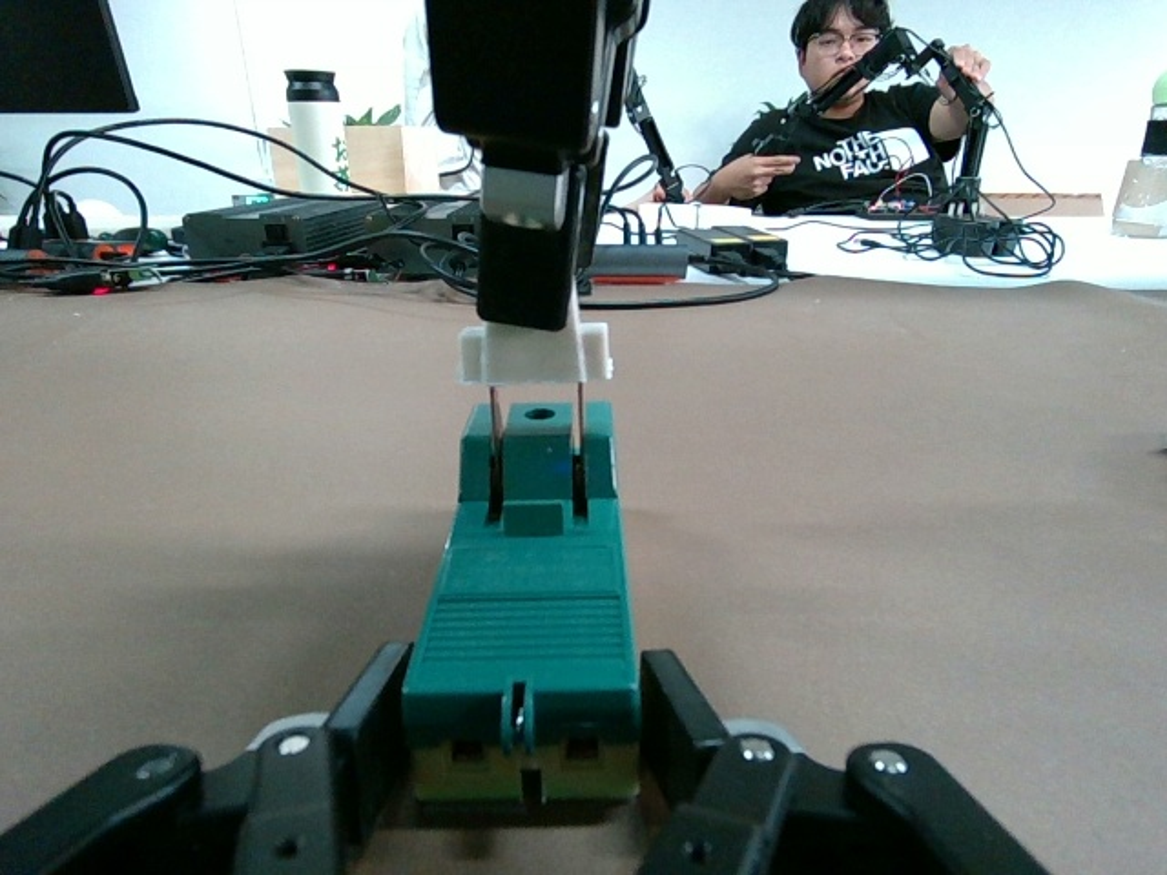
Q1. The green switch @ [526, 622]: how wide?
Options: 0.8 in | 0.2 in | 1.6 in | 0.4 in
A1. 1.6 in

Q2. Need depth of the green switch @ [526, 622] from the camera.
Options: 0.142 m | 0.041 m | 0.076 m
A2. 0.142 m

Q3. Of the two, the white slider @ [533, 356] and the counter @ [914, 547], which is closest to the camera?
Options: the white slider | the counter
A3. the white slider

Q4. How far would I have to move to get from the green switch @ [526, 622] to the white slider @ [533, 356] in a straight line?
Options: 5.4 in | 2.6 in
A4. 2.6 in

